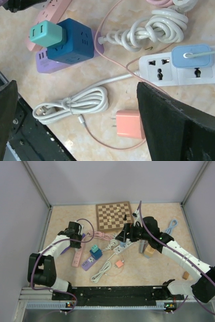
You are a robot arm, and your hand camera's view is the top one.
Give the distance from the end effector fingertips to the white power strip at (214, 70). Give it in cm.
Answer:
20.8 cm.
